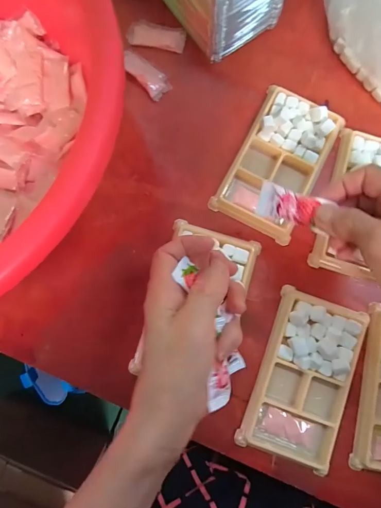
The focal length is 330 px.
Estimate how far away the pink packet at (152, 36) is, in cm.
32.9
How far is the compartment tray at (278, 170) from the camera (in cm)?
31.0
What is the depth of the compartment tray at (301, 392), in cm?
28.3
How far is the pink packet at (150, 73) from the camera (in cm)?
32.2
